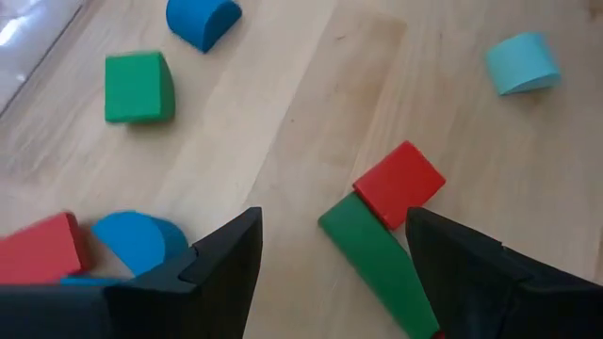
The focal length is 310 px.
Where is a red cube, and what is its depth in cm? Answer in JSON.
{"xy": [398, 184], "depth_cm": 15.2}
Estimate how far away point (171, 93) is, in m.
0.17
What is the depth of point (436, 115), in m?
0.18
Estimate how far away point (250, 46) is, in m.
0.19
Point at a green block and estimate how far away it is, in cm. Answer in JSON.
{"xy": [138, 87], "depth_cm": 16.0}
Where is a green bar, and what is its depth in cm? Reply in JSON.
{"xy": [373, 259], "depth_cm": 14.7}
